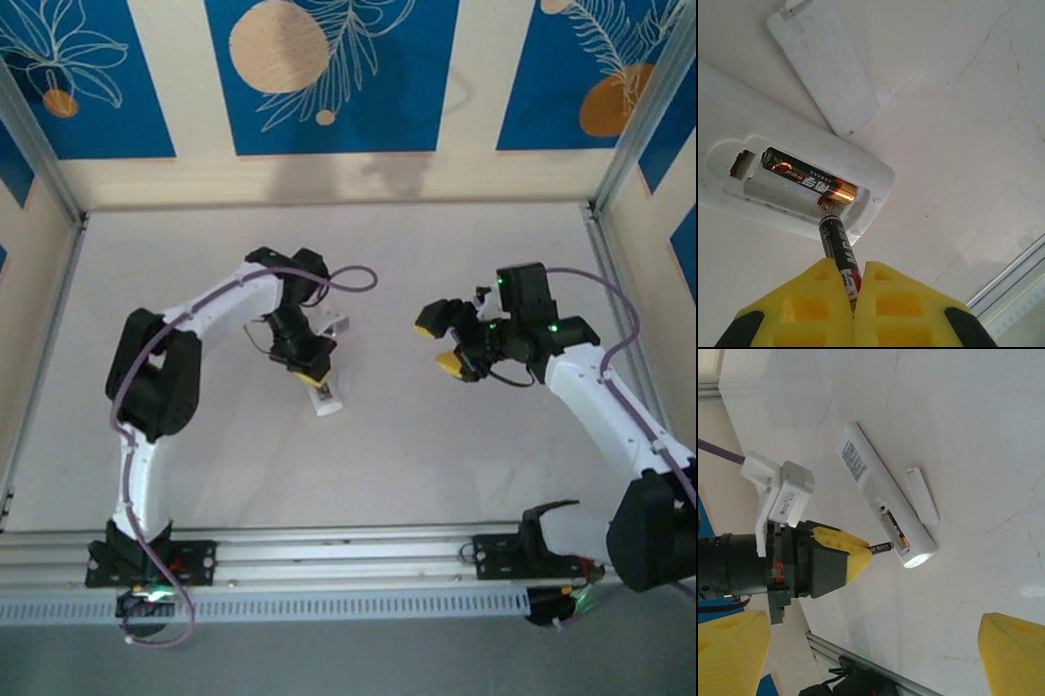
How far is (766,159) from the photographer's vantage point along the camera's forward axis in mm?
106

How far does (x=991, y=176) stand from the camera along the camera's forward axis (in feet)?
0.69

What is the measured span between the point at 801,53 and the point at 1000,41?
0.11m

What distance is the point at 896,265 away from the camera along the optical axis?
0.686ft

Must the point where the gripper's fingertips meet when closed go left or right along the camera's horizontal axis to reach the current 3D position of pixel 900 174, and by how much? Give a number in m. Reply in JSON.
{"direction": "right", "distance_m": 0.022}

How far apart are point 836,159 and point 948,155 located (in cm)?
8.5

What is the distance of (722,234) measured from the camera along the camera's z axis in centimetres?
13.2

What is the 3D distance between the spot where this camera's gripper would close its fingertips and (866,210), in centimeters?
4.6

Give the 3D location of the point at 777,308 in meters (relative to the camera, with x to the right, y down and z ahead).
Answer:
(-0.022, 0.031, 0.063)

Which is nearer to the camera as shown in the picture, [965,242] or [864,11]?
[864,11]

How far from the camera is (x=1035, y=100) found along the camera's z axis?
7.62 inches

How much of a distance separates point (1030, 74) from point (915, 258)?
0.14 meters

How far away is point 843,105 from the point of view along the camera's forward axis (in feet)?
0.41

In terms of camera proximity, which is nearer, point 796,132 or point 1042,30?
point 796,132

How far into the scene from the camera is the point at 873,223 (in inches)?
6.96

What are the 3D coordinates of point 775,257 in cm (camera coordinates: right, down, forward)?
(-5.3, 4.6, 15.3)

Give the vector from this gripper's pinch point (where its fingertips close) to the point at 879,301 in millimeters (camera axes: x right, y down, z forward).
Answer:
(7, -3, -23)

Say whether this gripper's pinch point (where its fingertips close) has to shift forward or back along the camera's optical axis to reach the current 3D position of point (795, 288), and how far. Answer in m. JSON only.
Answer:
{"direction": "back", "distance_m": 0.021}

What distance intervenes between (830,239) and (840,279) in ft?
0.09

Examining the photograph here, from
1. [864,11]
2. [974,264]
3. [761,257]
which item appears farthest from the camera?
[974,264]

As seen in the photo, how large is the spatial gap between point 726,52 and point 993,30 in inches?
5.14

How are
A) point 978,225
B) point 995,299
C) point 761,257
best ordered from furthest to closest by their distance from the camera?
1. point 995,299
2. point 978,225
3. point 761,257

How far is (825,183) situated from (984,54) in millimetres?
111

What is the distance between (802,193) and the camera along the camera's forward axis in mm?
121

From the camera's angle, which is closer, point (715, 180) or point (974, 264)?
point (715, 180)

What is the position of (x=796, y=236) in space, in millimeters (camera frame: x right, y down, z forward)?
(-42, 35, 154)

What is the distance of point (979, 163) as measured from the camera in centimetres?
19.8
